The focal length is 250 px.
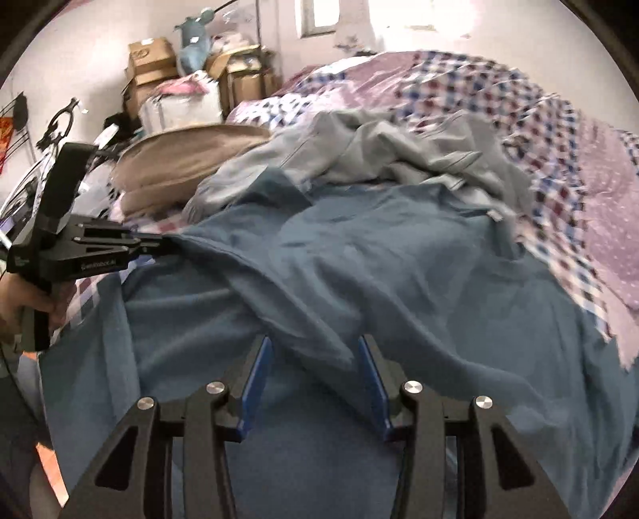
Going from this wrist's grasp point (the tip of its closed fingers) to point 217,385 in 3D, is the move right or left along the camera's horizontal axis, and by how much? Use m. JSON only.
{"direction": "left", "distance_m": 0.035}

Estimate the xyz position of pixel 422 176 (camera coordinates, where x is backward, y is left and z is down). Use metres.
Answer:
(-0.329, -0.164, -0.155)

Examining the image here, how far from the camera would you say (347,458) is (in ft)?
0.34

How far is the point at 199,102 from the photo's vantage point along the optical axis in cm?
96.6

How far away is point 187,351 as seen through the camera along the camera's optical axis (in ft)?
0.48

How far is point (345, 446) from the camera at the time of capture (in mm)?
108

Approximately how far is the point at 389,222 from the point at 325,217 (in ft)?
0.25

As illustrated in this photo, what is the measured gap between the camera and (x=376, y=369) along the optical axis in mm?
86

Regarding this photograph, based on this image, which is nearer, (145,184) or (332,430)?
(332,430)

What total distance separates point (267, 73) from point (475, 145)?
1.39 meters

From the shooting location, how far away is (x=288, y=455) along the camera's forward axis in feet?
0.34

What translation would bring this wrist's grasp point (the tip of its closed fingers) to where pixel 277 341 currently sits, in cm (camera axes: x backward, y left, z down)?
(-1.3, 2.4, 0.2)

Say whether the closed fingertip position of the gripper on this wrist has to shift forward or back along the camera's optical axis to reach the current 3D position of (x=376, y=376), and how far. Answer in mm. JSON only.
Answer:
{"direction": "back", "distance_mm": 47}

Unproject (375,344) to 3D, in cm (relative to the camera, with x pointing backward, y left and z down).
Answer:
(-10.2, -2.6, 2.9)

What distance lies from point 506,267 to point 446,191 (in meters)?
0.12

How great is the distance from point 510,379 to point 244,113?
87.6cm

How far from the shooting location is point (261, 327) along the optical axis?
5.87 inches

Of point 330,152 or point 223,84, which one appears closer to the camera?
point 330,152

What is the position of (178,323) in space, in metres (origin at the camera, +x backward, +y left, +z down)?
(-0.165, 0.104, 0.036)

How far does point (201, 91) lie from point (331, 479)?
1.50m

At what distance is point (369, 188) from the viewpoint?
1.136ft

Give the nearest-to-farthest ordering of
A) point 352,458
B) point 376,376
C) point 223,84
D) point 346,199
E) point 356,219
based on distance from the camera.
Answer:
point 376,376 → point 352,458 → point 356,219 → point 346,199 → point 223,84

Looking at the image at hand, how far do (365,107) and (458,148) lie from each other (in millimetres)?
341

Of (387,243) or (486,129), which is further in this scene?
(486,129)

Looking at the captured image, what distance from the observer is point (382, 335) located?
13.9 centimetres

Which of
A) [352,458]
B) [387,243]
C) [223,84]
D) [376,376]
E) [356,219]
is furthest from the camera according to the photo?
[223,84]

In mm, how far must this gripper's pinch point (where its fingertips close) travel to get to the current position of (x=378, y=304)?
46
